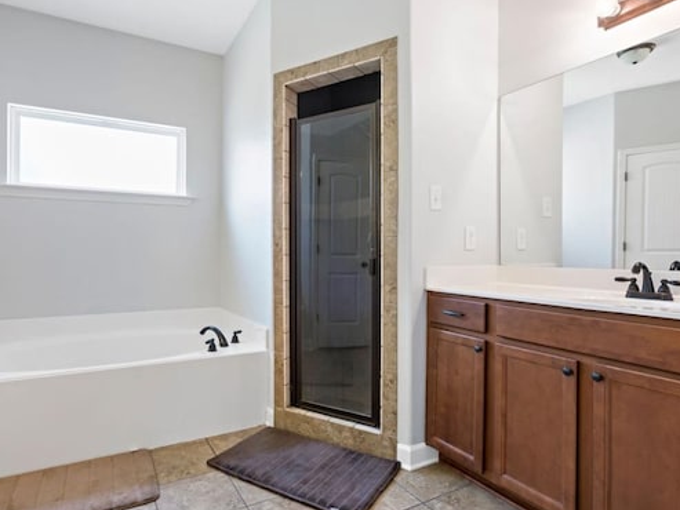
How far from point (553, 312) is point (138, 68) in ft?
10.7

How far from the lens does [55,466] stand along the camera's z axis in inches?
76.6

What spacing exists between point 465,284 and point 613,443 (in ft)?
3.23

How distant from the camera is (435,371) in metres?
2.09

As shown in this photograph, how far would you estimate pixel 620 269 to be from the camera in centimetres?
194

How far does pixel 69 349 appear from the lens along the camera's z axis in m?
2.79

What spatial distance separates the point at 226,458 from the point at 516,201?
2040 millimetres

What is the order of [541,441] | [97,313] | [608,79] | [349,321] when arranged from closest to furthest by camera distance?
[541,441]
[608,79]
[349,321]
[97,313]

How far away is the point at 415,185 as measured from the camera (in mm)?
2103

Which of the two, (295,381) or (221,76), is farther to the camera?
(221,76)

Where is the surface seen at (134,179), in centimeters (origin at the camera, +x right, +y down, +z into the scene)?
(-162, -59, 323)

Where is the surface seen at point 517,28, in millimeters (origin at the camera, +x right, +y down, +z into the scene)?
(923, -1187, 2320)

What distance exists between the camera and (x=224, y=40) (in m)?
3.28

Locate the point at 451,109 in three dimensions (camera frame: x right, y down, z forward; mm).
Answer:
(563, -742, 2227)

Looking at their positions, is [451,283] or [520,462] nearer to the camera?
[520,462]

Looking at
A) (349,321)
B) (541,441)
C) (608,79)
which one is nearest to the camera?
(541,441)

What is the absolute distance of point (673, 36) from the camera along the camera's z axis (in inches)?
70.7

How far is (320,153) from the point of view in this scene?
101 inches

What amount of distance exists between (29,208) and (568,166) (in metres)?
3.33

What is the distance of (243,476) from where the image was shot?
1935mm

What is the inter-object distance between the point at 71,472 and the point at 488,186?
8.42ft

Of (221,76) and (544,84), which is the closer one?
(544,84)

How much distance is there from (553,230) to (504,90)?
2.66 ft
